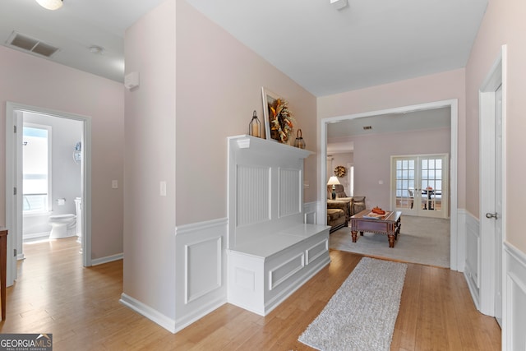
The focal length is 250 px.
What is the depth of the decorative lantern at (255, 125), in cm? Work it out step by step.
Edges: (255, 110), (255, 137)
Real span: about 30.3 cm
Apparent span = 137 - 110 = 27 px
Distance = focal length * real span / apparent span = 250 * 30.3 / 27 = 280.6 cm
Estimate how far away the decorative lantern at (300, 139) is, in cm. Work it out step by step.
Edges: (301, 129), (296, 147)
Real span: about 28.6 cm
Apparent span = sqrt((301 - 296)^2 + (147 - 129)^2) = 19 px
Distance = focal length * real span / apparent span = 250 * 28.6 / 19 = 376.3 cm
